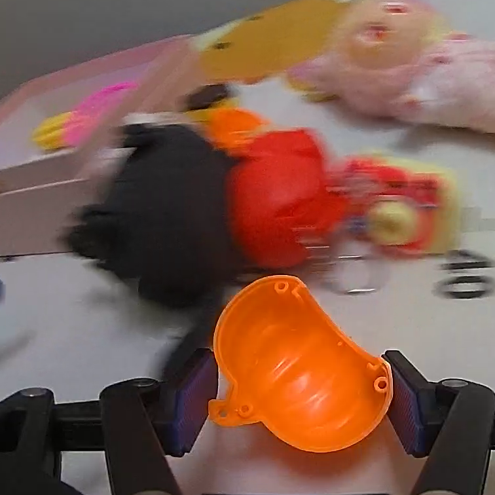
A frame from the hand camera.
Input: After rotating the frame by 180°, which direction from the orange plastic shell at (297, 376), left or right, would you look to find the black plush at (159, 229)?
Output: right
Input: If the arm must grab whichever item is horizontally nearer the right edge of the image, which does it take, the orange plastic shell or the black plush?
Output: the orange plastic shell
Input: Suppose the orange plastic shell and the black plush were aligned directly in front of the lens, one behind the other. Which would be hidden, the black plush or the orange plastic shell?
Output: the black plush
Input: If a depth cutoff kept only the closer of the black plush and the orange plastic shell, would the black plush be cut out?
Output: yes
